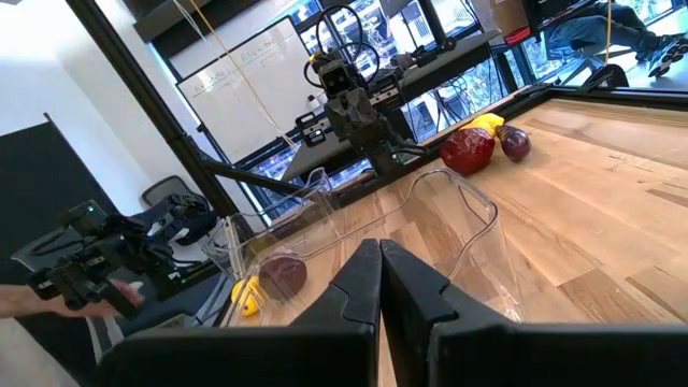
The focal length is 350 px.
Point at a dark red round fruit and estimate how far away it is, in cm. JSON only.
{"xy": [283, 274], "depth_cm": 52.3}
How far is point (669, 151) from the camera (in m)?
0.385
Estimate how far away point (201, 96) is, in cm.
319.9
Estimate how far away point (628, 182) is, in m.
0.375
